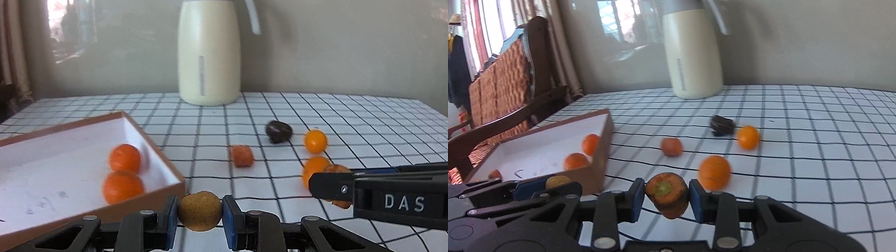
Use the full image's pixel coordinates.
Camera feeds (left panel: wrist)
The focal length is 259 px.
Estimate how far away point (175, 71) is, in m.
0.642
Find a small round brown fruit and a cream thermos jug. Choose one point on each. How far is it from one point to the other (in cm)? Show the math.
Small round brown fruit: at (200, 210), depth ≈ 13.2 cm
Cream thermos jug: at (209, 45), depth ≈ 47.8 cm
Gap across the image ≈ 21.8 cm
Depth gap = 47.8 − 13.2 = 34.6 cm
Distance = √(gap across the image² + depth gap²) = √(21.8² + 34.6²) = 40.9 cm
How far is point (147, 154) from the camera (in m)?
0.306
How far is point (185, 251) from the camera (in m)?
0.204
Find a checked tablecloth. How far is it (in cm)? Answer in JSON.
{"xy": [357, 125], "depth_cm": 42.8}
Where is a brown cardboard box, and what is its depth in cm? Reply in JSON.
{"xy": [152, 198], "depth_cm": 20.6}
